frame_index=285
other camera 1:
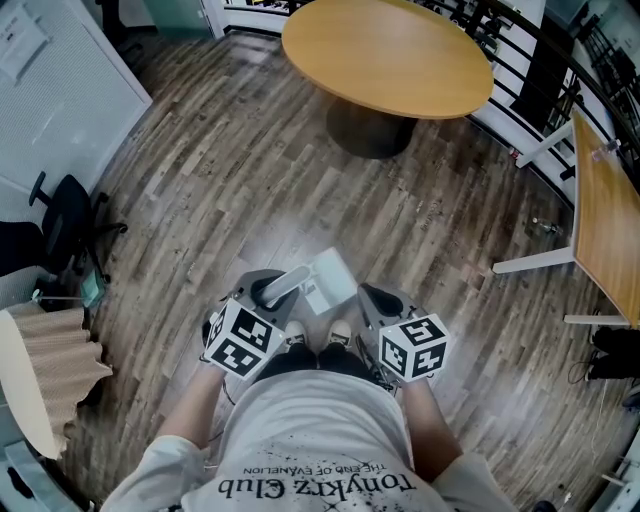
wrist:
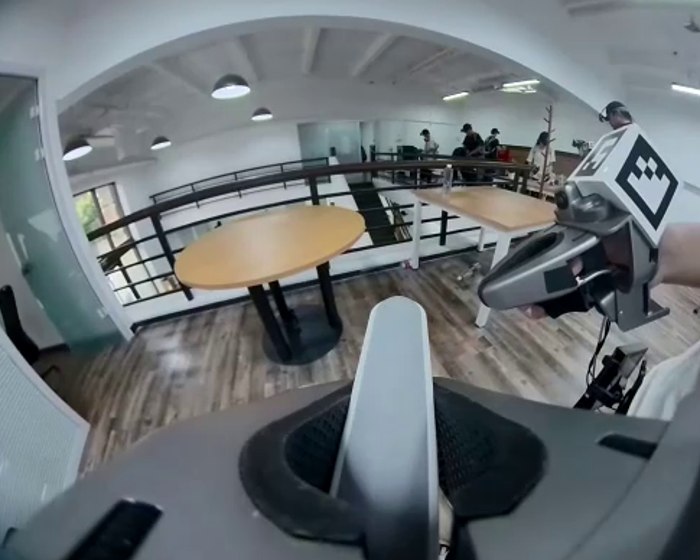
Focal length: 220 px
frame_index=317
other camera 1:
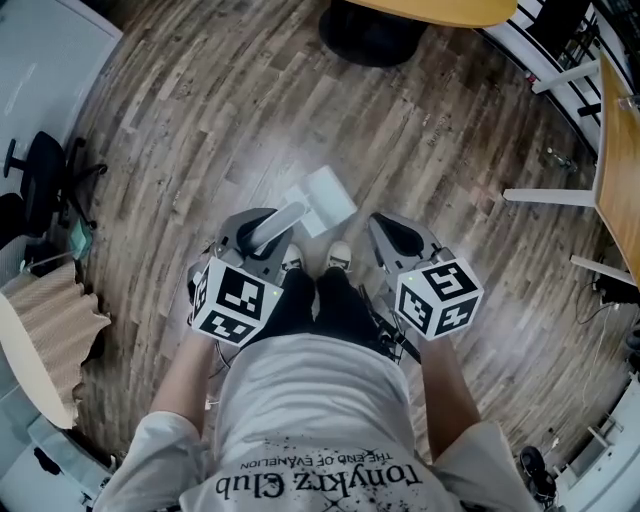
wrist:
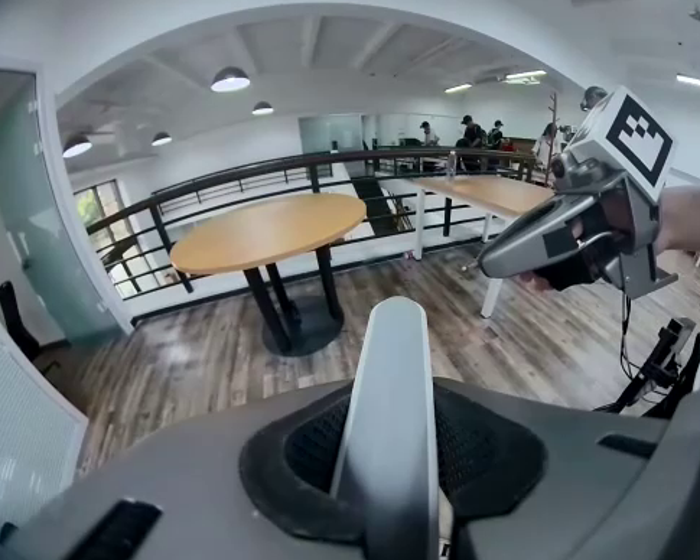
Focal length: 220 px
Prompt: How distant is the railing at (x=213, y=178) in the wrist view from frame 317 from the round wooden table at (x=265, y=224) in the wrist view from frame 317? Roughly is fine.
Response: around 3 ft

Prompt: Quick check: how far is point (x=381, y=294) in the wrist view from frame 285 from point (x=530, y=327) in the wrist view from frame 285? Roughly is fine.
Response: around 4 ft

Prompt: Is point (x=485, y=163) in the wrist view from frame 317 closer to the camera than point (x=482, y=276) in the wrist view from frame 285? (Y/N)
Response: N

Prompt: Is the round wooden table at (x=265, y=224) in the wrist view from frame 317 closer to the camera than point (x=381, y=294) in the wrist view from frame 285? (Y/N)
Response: Y

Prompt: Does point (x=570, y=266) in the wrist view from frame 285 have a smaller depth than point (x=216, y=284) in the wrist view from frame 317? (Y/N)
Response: Y

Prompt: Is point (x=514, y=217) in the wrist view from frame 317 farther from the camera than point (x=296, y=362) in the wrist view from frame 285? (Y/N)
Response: N

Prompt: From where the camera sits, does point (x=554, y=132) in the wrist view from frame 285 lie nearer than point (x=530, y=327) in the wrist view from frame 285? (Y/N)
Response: N

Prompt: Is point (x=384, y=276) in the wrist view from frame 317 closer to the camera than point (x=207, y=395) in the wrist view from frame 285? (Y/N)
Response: N

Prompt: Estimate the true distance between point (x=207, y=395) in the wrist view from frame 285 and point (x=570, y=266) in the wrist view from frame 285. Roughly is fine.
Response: around 5 ft

